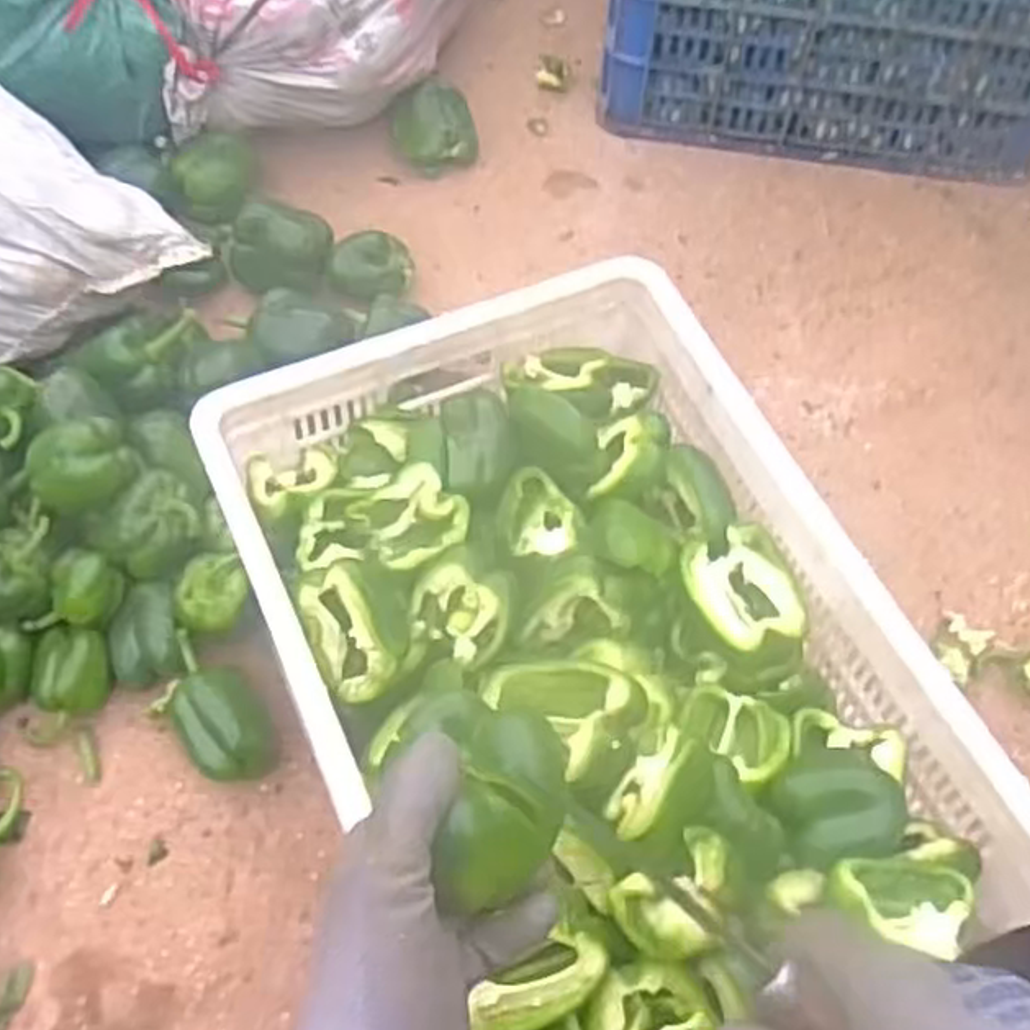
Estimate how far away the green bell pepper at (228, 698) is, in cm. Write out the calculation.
Edge pixels: (178, 635), (262, 777)
Actual size: about 13.2 cm
Size in the image = sqrt((262 - 178)^2 + (777 - 635)^2) = 165 px
Focal length: about 1120 px
Distance = focal length * actual size / size in the image = 1120 * 13.2 / 165 = 89.6 cm
